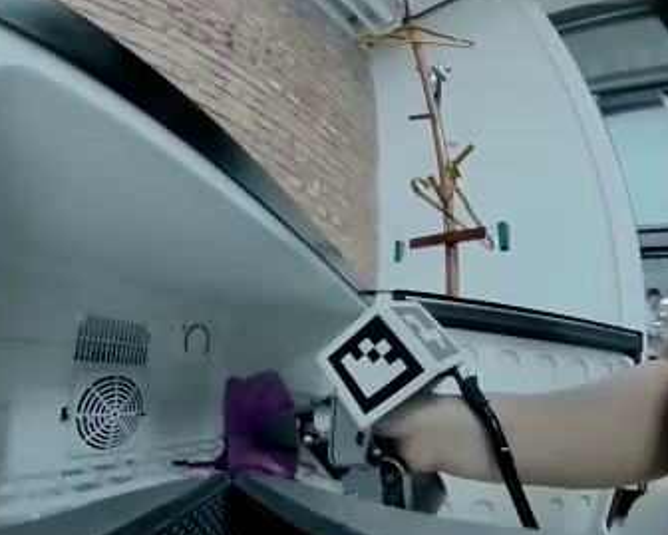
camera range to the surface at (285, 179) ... 1.13 metres
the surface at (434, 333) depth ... 0.22 metres
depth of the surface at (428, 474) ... 0.22 metres
